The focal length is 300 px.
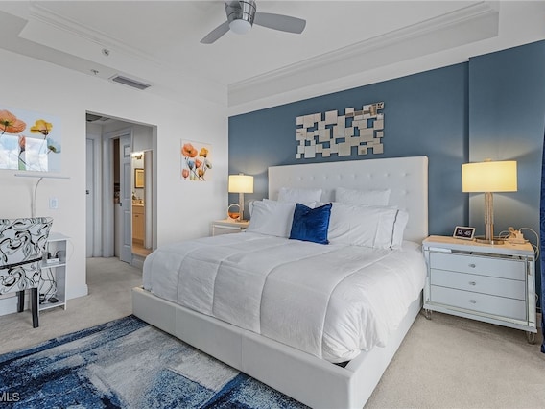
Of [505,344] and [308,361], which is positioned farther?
[505,344]

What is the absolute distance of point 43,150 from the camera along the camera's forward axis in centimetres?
307

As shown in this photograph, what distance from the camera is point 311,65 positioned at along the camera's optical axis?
3.92 meters

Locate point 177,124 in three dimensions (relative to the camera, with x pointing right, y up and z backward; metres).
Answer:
(-1.44, 1.20, -4.43)

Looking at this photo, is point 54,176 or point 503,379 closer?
point 503,379

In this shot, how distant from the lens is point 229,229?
4547 millimetres

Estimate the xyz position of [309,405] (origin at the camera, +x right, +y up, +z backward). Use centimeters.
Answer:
(19, -107, -160)

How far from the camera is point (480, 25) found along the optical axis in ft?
9.37

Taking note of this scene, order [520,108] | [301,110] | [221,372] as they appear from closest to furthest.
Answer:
[221,372] → [520,108] → [301,110]

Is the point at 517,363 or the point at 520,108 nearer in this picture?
the point at 517,363

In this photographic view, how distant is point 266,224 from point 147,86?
2.36m

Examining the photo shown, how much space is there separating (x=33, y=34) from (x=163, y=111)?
1.72 meters

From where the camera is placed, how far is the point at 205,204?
488 cm

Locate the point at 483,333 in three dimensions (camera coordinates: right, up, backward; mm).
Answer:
(1776, -1091, -2605)

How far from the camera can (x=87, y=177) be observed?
5.39 m

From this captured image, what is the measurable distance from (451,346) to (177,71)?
4275mm

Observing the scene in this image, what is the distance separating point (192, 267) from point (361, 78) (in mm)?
2976

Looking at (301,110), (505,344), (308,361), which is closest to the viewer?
(308,361)

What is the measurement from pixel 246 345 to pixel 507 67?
3.38m

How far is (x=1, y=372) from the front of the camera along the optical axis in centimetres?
188

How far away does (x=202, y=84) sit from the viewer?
14.6 ft

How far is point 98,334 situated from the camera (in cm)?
241

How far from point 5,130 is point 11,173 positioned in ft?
1.37
